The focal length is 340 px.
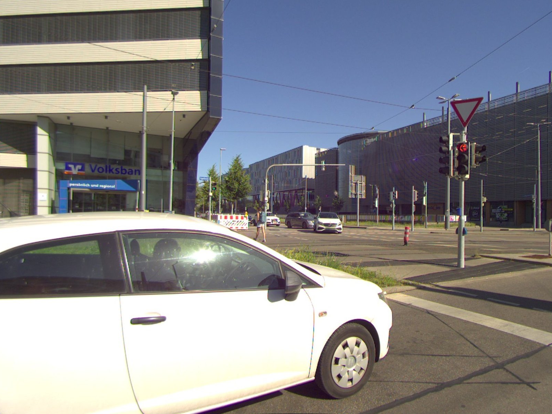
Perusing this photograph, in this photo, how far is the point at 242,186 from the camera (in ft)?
118

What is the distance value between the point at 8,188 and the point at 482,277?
3623 centimetres

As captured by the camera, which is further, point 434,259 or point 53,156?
point 53,156

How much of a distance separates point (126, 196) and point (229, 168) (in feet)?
36.1

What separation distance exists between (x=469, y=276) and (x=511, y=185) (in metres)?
65.3

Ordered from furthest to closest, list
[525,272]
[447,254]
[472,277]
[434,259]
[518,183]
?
1. [518,183]
2. [447,254]
3. [434,259]
4. [525,272]
5. [472,277]

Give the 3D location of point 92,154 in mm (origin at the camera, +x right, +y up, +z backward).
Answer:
(-16305, 4542, -31550)

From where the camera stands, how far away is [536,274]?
24.8ft

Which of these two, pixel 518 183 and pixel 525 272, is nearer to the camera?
pixel 525 272

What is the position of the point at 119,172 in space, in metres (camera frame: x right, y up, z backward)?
(-15.38, 3.25, -34.75)

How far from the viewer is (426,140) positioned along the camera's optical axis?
77.3 m

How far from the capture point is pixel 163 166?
33.7m

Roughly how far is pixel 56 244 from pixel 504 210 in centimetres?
7383

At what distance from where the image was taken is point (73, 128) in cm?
3094

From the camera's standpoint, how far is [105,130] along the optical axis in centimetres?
3190

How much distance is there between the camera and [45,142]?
1105 inches

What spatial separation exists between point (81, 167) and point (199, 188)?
15.9 meters

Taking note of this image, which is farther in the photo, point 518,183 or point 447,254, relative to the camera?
point 518,183

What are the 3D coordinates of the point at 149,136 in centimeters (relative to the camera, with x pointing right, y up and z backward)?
(-1204, 647, -3348)

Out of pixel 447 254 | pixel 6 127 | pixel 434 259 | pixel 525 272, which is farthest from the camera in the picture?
pixel 6 127

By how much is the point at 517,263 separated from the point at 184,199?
2807 cm

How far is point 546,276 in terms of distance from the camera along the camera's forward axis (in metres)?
7.37

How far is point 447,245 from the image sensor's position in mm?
14007
